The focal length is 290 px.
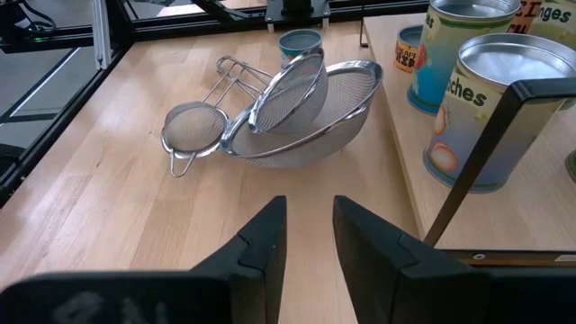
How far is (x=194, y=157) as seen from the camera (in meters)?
0.33

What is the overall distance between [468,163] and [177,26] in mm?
617

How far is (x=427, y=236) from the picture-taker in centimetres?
20.4

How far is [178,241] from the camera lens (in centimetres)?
28.1

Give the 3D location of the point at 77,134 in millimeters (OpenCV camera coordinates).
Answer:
(-301, -41, 413)

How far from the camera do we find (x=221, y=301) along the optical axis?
1.36 inches

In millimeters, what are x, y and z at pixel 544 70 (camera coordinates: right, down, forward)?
(157, -57, 178)

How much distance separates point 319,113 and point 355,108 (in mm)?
82

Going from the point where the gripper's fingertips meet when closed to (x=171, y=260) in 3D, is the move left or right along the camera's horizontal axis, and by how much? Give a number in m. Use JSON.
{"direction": "left", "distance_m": 0.119}

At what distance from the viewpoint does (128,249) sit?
11.05 inches

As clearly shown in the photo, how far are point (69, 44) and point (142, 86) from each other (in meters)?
0.29

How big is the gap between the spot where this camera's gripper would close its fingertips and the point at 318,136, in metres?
0.13

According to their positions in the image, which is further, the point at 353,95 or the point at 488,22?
the point at 353,95

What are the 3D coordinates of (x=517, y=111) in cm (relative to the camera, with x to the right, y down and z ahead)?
(8.5, -1.9, 10.8)

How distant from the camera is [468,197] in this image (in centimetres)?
23.1

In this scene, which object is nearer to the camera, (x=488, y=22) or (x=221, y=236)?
(x=488, y=22)

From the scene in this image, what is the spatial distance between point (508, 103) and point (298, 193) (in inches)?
8.43

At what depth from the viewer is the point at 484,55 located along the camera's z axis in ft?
0.63

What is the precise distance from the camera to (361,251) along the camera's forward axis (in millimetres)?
79

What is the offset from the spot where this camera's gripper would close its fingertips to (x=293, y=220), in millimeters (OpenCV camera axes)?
(-6, 37, 174)

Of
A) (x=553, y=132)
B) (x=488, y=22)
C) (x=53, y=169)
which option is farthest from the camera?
(x=53, y=169)

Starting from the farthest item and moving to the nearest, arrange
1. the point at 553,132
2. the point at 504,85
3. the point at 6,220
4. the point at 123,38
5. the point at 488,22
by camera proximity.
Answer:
the point at 123,38 → the point at 6,220 → the point at 553,132 → the point at 488,22 → the point at 504,85

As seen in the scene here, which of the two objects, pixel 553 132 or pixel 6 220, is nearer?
pixel 553 132

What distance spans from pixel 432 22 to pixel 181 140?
0.910 feet

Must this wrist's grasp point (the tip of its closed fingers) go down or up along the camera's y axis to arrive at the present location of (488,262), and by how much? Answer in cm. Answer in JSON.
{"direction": "down", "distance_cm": 5.3}

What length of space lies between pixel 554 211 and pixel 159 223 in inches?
13.44

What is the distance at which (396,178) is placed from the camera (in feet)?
1.00
